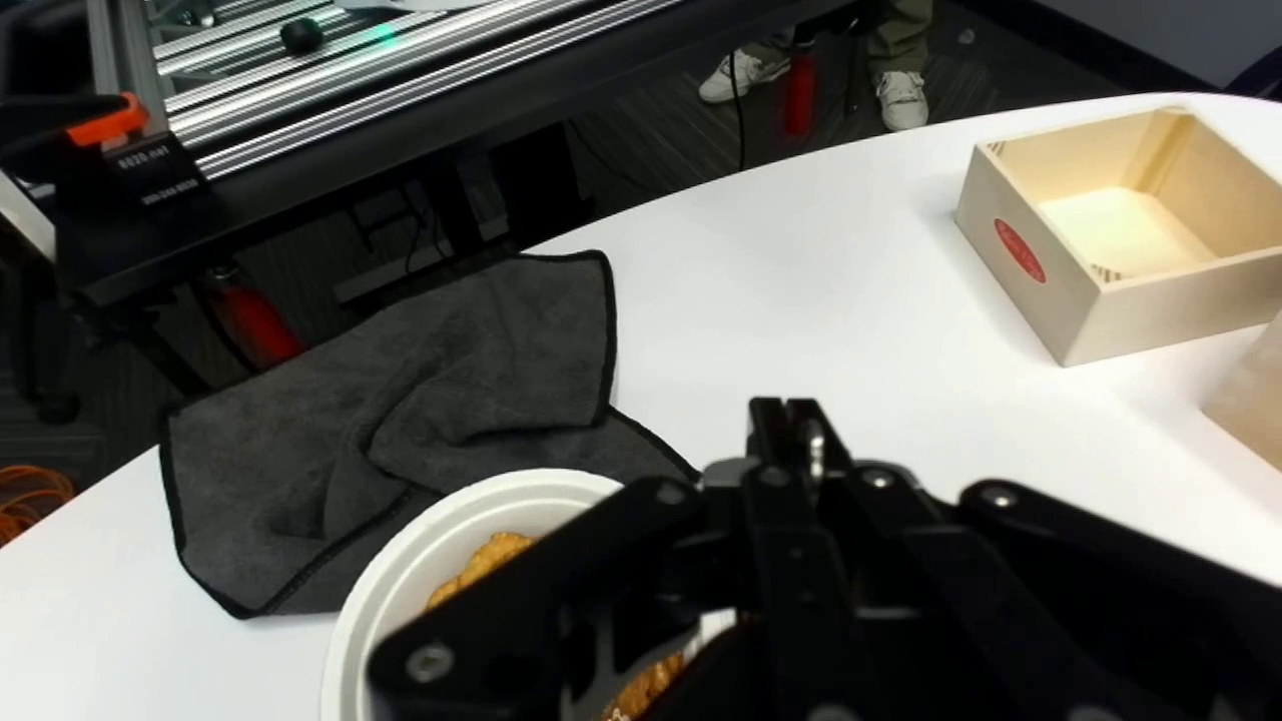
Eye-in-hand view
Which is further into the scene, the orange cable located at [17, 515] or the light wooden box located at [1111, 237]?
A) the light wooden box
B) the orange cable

B)

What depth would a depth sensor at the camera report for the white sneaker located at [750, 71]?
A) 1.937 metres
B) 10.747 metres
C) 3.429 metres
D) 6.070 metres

A)

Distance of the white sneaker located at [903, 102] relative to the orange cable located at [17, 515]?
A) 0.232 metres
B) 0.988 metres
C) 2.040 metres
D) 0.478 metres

C)

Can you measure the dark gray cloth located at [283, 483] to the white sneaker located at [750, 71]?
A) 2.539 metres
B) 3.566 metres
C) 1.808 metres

C)

